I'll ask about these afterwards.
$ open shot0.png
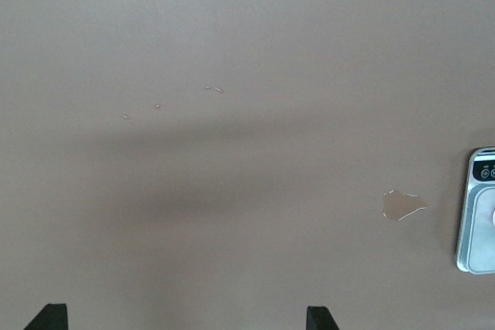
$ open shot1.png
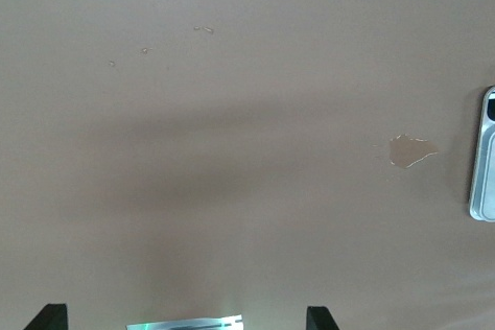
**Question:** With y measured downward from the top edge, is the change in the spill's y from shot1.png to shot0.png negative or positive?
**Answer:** positive

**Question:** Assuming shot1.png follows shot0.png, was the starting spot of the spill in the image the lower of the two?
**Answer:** yes

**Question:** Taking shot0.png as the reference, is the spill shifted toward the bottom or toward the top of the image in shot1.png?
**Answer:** toward the top

